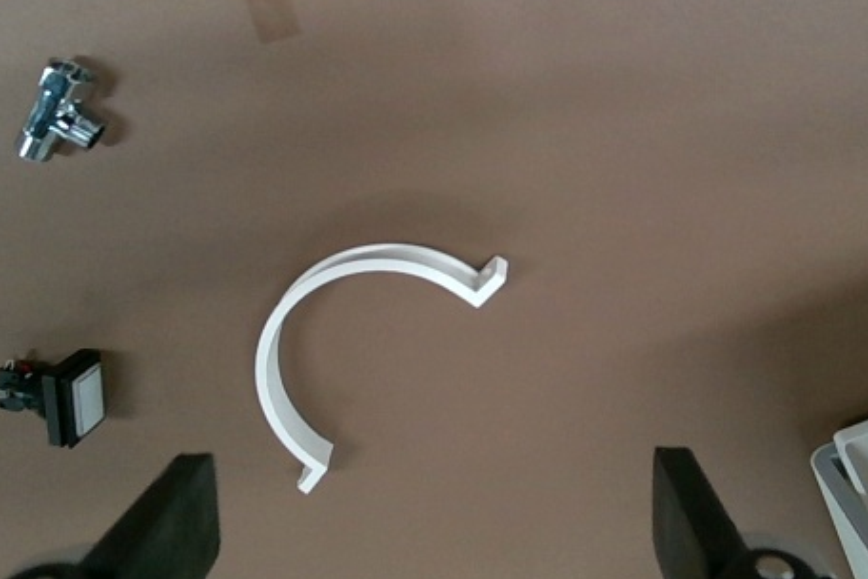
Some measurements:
Sideways adjustment for the small metal fitting at pixel <58, 107>? 22.5 centimetres left.
How far is the black switch at pixel <54, 399> from the end effector fingertips? About 37.4 centimetres.
how far forward must the claw go to be level with the small metal fitting at pixel <58, 107> About 24.5 centimetres.
What up/down adjustment of the end effector, in its own frame, centers it on the small metal fitting at pixel <58, 107>? 8.4 centimetres up.
